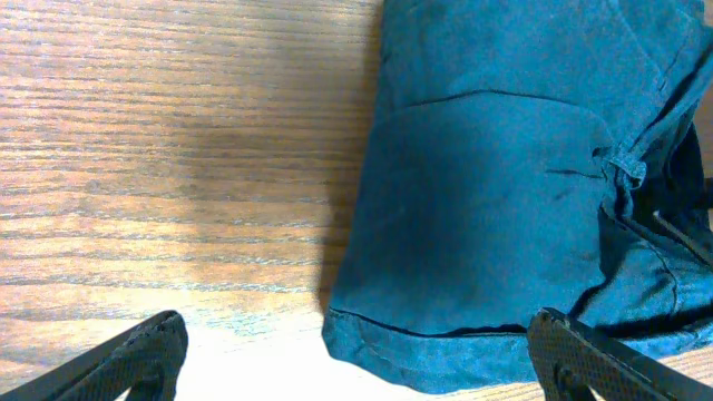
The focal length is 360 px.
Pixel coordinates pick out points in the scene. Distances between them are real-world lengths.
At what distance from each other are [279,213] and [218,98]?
0.07 metres

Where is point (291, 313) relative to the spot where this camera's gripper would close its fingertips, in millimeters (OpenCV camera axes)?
(-36, 27, 98)

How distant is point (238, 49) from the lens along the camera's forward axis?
0.679 feet

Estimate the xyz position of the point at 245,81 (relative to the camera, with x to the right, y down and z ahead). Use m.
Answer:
(-0.065, -0.068, 0.205)

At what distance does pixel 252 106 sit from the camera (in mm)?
204

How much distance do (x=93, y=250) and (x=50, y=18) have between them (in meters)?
0.12

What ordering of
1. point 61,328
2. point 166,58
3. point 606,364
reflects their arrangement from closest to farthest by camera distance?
point 606,364
point 61,328
point 166,58

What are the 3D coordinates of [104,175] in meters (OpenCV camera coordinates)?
(-0.129, -0.013, 0.181)

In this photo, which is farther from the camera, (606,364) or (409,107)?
(409,107)

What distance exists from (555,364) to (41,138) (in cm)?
23.4

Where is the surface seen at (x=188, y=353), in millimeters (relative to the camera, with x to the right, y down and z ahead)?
(-85, 76, 179)

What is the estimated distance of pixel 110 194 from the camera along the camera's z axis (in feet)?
0.59

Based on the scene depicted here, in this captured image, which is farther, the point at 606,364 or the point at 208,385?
the point at 208,385

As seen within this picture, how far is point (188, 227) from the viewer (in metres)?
0.19

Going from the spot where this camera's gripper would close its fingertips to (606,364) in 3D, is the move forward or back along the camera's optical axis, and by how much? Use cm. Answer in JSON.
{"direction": "back", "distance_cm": 2.6}

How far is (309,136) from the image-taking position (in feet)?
0.69

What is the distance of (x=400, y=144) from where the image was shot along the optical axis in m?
0.19

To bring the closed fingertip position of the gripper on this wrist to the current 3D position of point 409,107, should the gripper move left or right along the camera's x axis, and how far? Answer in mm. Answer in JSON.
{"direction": "right", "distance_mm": 28}

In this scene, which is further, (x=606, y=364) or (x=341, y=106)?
(x=341, y=106)

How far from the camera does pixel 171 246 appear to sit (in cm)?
18.4

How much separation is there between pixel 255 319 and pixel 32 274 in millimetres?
105

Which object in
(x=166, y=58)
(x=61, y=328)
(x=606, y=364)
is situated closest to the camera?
(x=606, y=364)

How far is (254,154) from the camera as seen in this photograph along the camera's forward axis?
0.658 feet

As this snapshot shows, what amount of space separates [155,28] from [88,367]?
0.633 feet

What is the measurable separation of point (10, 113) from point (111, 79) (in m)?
0.05

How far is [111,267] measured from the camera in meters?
0.18

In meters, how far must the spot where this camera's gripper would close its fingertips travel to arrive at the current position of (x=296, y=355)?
0.11
